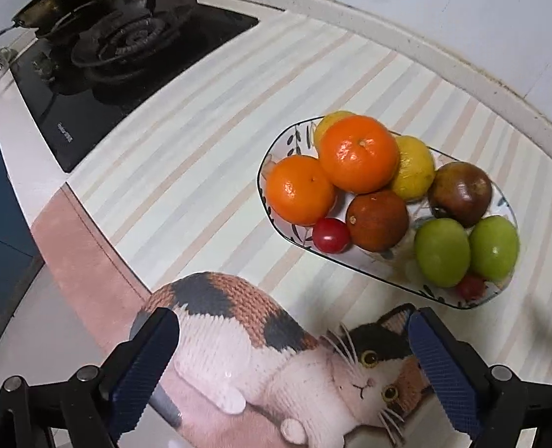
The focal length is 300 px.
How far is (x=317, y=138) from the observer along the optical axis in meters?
0.279

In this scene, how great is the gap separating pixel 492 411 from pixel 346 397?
0.684ft

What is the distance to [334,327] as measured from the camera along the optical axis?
25.6 centimetres

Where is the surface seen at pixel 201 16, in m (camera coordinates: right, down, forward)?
(-0.149, -0.400, 0.471)

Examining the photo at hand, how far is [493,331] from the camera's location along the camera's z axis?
23.6 cm

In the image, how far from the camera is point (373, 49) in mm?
402

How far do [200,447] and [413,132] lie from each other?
0.418m

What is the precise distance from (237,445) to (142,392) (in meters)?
0.199

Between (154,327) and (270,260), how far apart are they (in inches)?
7.53

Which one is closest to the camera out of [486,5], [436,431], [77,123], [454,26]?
[436,431]

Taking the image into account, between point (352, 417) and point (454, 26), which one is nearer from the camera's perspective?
point (352, 417)

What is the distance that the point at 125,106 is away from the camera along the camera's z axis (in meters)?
0.383

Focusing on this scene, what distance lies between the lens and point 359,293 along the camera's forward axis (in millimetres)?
266

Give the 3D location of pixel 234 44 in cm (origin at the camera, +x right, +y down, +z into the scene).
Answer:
(-7.1, -29.0, 42.4)

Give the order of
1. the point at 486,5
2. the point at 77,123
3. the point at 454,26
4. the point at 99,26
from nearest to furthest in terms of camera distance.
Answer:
the point at 486,5 < the point at 454,26 < the point at 77,123 < the point at 99,26

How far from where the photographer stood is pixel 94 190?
0.333 metres

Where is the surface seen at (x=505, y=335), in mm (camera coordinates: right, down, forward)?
(237, 117, 232)

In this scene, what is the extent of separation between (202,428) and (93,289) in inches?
7.24

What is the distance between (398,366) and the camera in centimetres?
23.6

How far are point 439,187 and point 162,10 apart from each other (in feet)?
1.908

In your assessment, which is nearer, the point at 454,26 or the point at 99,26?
the point at 454,26

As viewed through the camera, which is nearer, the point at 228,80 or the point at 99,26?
the point at 228,80

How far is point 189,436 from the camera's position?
22.2 centimetres
